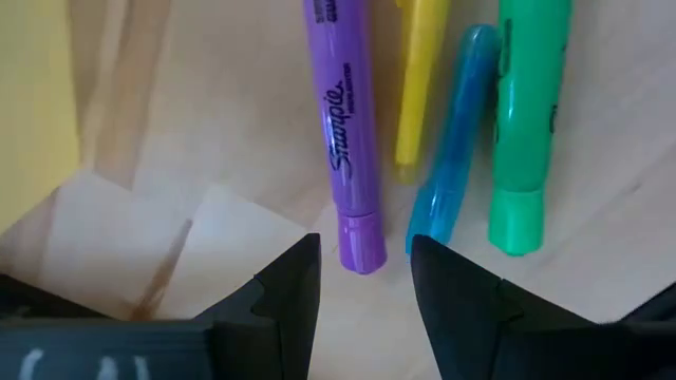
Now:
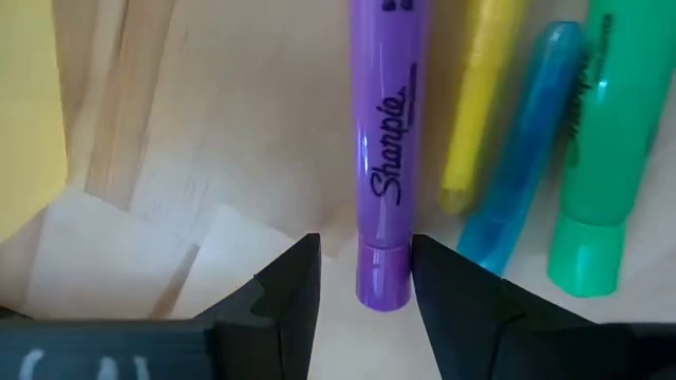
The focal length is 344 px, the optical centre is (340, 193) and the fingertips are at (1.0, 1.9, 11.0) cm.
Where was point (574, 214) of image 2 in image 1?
[503, 184]
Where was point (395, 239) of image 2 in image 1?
[365, 208]
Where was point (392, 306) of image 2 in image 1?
[370, 268]
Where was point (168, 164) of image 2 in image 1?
[165, 148]
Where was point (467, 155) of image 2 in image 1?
[413, 135]
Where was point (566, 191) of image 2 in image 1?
[495, 164]
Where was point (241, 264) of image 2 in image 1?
[230, 236]
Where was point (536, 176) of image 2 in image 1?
[470, 150]
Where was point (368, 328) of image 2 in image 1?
[351, 289]
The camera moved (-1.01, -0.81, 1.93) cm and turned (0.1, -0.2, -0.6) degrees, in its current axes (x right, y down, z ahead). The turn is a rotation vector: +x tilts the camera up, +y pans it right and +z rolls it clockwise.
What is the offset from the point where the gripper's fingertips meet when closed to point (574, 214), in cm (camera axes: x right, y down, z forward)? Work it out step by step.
Same point in image 1: (503, 184)
Lens distortion: small
With the camera's turn undone = (503, 184) rotated by (-0.1, 0.2, 0.6) degrees = (505, 186)
Parallax in x = 505 - 574 = -69 px
Pixels from centre = 505 - 340 = 165 px
Depth = (focal length × move right - pixels from centre × move ahead) / parallax = (344 × (-1.01) - 165 × 1.93) / (-69) = (-347.44 - 318.45) / (-69) = -665.89 / (-69) = 9.7 cm
Right of the camera = (x - centre x) × depth / focal length = (574 - 340) × 9.7 / 344 = 6.6 cm
Down from the camera = (y - centre y) × depth / focal length = (214 - 193) × 9.7 / 344 = 0.6 cm
From the fingertips = (right, down, depth) - fingertips = (6.6, 0.6, 9.7) - (1.0, 1.9, 11.0) = (5.6, -1.3, -1.3) cm
Between the fingers? no
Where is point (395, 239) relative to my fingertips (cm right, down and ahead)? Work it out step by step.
Same point in image 1: (365, 208)
Lens distortion: small
With the camera's turn undone = (365, 208) rotated by (-0.1, 0.2, 0.6) degrees = (366, 209)
Parallax in y = 209 - 239 = -30 px
Pixels from centre = 209 - 193 = 16 px
Depth = (focal length × move down - pixels from centre × move ahead) / parallax = (344 × (-0.81) - 16 × 1.93) / (-30) = (-278.64 - 30.88) / (-30) = -309.52 / (-30) = 10.3 cm
Right of the camera = (x - centre x) × depth / focal length = (395 - 340) × 10.3 / 344 = 1.6 cm
Down from the camera = (y - centre y) × depth / focal length = (239 - 193) × 10.3 / 344 = 1.4 cm
From the fingertips = (right, down, depth) - fingertips = (1.6, 1.4, 10.3) - (1.0, 1.9, 11.0) = (0.6, -0.5, -0.7) cm
Between the fingers? yes
